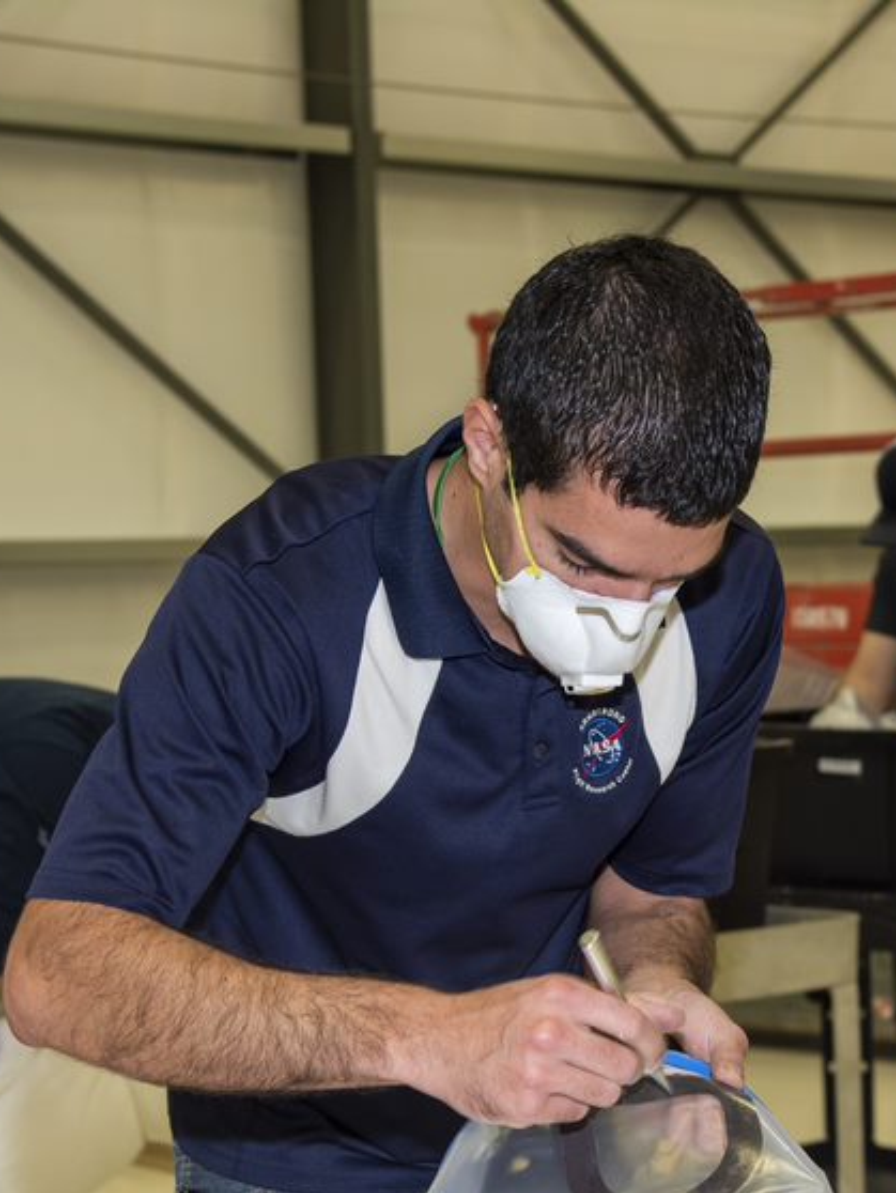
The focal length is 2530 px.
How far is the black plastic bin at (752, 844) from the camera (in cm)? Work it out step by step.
Opposite edges: (770, 731), (734, 931)
True span ≈ 32.3 cm
Apparent span = sqrt((770 - 734)^2 + (931 - 731)^2) = 203 px
Depth = focal length * true span / apparent span = 2530 * 32.3 / 203 = 402.6 cm
